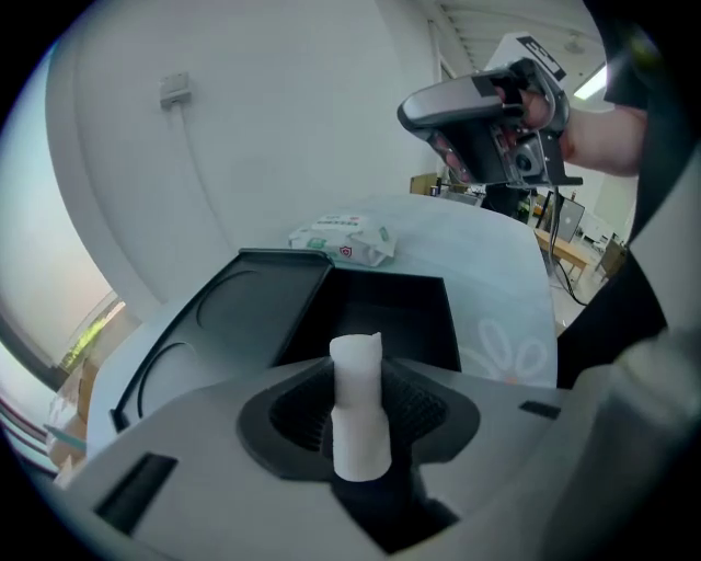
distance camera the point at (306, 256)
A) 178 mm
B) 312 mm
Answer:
A
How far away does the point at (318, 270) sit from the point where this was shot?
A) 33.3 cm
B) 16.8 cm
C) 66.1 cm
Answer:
B
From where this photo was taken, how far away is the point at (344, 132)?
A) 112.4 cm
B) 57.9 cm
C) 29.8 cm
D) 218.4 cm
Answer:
B
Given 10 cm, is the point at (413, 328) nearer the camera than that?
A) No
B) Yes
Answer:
A
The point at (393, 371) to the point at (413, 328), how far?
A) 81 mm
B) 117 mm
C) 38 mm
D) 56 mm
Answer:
B
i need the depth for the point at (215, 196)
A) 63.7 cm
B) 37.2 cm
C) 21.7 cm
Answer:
B
